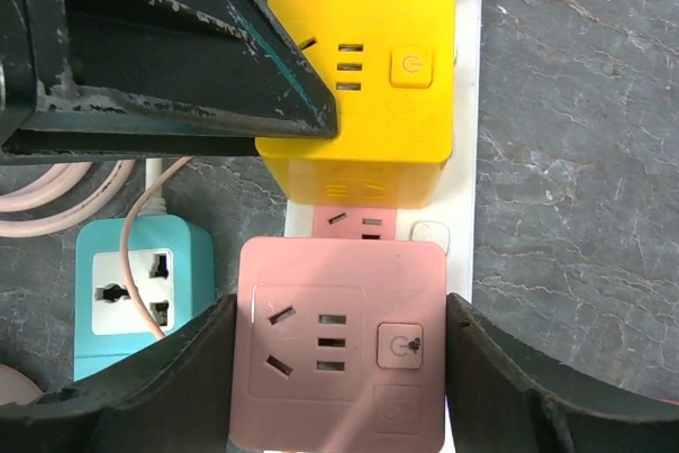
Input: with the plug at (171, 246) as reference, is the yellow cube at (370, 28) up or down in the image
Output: up
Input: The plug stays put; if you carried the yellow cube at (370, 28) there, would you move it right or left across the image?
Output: left
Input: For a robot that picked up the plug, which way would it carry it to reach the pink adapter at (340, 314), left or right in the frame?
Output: right
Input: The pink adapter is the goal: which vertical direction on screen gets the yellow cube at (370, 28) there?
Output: down
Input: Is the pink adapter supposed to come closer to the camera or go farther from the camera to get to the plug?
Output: farther
